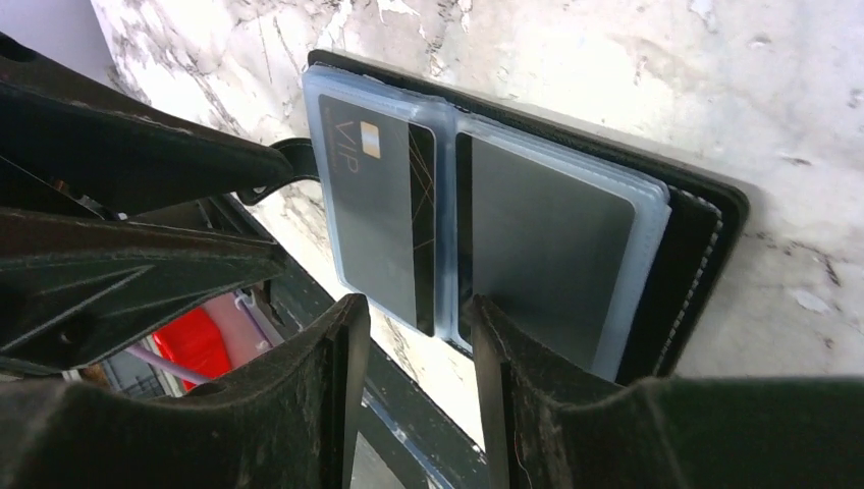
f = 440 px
Prompt: Which is it in the photo: is the dark credit card near x=544, y=224 to the left or to the right of the thin credit card near x=379, y=147? Return JSON.
Response: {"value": "right"}

Prompt: With the dark credit card near x=544, y=224 as the fixed target, is the thin credit card near x=379, y=147 moved down or up in the image? Return JSON.
Response: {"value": "down"}

